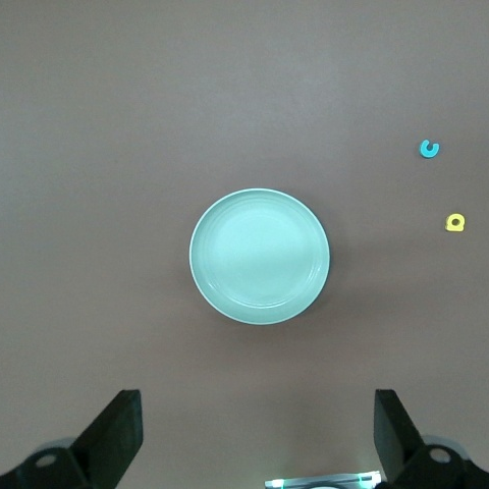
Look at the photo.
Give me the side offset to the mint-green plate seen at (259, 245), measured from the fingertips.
From here, 1in left.

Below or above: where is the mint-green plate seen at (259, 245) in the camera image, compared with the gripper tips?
In the camera image, the mint-green plate seen at (259, 245) is above the gripper tips.

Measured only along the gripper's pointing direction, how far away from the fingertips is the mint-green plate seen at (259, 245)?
Close to 16in.

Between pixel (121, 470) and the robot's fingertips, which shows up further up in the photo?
In the photo, the robot's fingertips appear further up.

